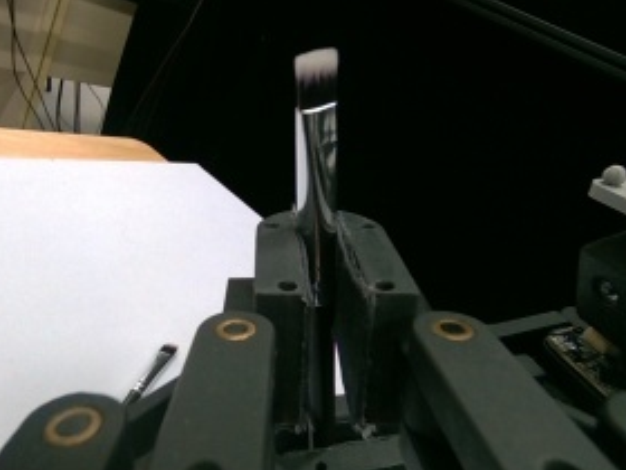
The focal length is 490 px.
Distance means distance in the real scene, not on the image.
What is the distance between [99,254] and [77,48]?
1.447 meters

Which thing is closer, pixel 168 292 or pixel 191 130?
pixel 168 292

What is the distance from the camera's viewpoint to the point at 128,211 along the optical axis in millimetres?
422

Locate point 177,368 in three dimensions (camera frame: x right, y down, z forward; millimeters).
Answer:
(-84, 82, 295)

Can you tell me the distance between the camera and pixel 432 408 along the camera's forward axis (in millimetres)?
67

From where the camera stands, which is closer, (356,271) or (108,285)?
(356,271)

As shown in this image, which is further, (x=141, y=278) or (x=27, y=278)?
(x=141, y=278)

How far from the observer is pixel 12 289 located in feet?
0.907

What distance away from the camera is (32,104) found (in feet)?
4.885

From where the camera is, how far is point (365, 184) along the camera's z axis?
4.178ft

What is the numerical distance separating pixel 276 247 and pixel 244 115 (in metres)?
1.436

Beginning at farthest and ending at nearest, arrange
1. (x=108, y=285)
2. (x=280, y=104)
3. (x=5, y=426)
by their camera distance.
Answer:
(x=280, y=104), (x=108, y=285), (x=5, y=426)

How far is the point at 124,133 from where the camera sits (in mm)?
1465

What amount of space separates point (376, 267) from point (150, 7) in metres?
1.469

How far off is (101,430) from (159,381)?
243mm

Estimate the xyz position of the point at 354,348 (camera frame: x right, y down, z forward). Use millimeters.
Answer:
(7, 20, 87)

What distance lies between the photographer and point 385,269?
0.285 ft

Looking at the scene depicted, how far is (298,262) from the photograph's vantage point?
0.296 feet

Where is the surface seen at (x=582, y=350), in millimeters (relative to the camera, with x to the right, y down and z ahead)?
(83, 36, 159)

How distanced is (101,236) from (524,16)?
3.383 feet

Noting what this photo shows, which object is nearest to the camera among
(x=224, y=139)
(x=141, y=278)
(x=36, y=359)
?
(x=36, y=359)

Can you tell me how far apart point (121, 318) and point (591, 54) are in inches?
41.89

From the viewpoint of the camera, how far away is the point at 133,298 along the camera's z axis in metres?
0.328
